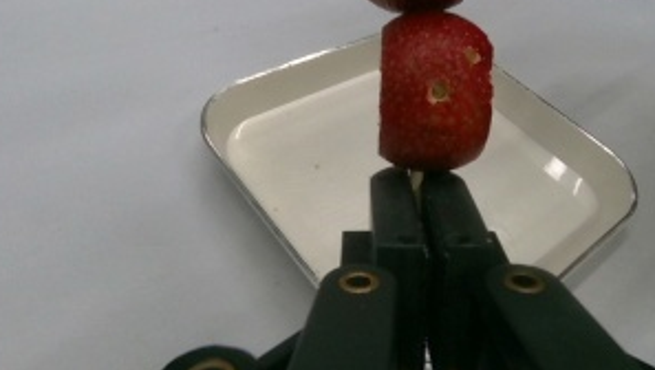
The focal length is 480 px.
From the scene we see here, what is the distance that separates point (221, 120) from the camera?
0.696 ft

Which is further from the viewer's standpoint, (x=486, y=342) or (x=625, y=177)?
(x=625, y=177)

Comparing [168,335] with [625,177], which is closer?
[168,335]

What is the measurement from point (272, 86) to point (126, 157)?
0.071 m

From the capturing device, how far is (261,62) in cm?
25.9

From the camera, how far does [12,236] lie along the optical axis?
0.182 meters

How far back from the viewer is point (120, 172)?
0.204 metres

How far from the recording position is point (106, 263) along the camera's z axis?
0.581ft

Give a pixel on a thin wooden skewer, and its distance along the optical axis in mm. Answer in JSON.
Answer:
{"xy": [415, 183], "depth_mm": 96}

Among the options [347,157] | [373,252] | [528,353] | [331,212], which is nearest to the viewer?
[528,353]

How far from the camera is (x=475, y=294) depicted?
0.237 ft

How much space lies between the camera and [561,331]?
0.058 meters

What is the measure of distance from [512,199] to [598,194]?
4.2 centimetres

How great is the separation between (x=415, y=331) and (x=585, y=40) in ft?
0.996

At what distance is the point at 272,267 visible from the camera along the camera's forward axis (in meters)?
0.180

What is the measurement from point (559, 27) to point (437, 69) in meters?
0.287

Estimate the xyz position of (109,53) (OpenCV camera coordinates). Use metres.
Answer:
(-0.111, -0.067, 0.253)

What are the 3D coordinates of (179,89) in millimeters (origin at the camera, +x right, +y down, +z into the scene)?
(-72, -47, 240)
